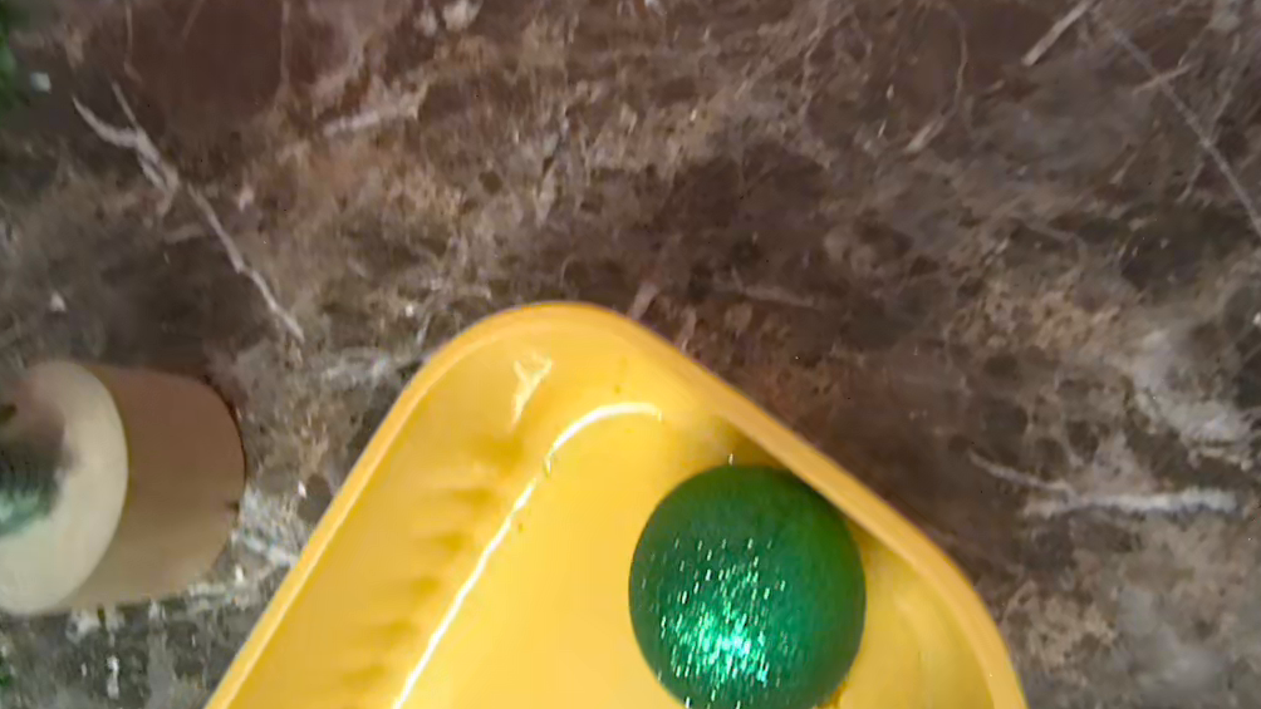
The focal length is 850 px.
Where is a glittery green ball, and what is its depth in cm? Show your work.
Pixel: (747, 601)
Edges: (629, 595), (864, 595)
Span in the image = 864 - 629 = 235 px
True span: about 5.4 cm
Depth = focal length * true span / span in the image = 850 * 5.4 / 235 = 19.5 cm
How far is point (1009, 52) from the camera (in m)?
0.24
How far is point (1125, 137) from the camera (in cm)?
23.1
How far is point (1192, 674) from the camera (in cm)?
20.4
